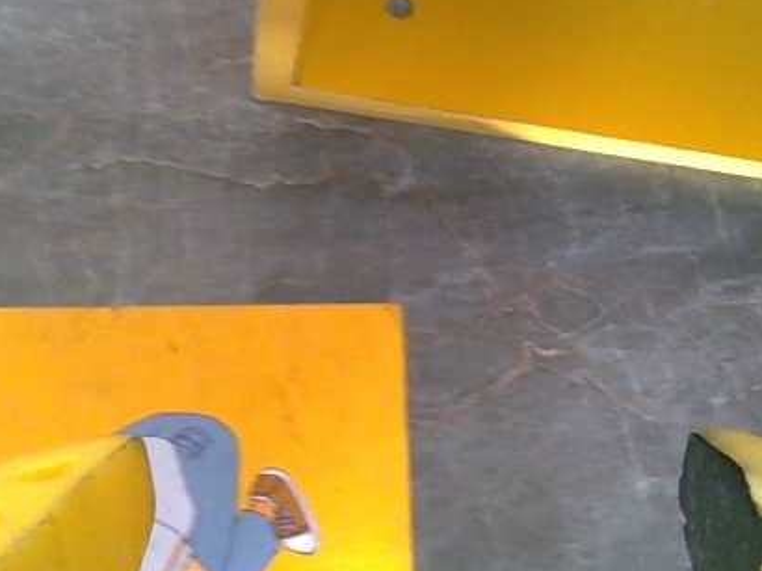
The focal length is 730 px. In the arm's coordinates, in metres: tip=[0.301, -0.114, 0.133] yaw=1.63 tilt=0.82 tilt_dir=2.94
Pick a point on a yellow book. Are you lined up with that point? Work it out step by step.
Yellow book: at (262, 411)
Spot straight below the gripper: (308, 463)
Error right in the image ≈ -0.012 m
Error up in the image ≈ 0.013 m
Image right, in the arm's axes = (cos(yaw), sin(yaw)) = (cos(1.63), sin(1.63)) = (-0.059, 0.998)
Image up, in the arm's axes = (-sin(yaw), cos(yaw)) = (-0.998, -0.059)
Move = error right * image right + error up * image up = -0.012 * (-0.059, 0.998) + 0.013 * (-0.998, -0.059) = (-0.012, -0.013) m
New position = tip + move = (0.301, -0.114) + (-0.012, -0.013) = (0.289, -0.127) m
Length of the move = sqrt((-0.012)^2 + (-0.013)^2) = 0.018 m
Lined up (within 0.02 m)? 0.018 < 0.02, so yes
